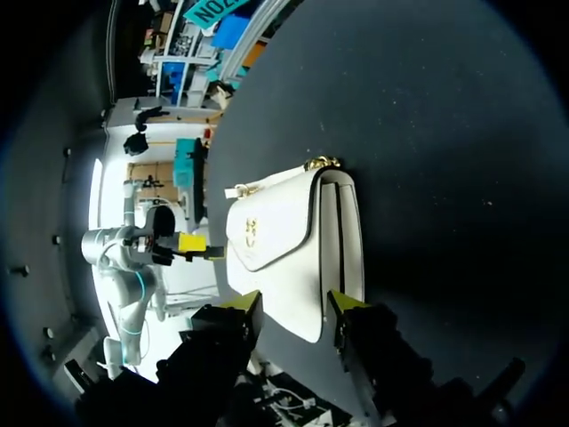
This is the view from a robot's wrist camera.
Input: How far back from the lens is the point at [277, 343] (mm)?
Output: 291
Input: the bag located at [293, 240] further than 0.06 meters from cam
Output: yes
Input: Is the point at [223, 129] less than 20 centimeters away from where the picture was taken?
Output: no
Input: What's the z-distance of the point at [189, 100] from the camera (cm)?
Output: 248.1
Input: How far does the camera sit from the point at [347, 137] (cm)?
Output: 15.4
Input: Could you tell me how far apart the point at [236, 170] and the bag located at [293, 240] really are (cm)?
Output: 31.8
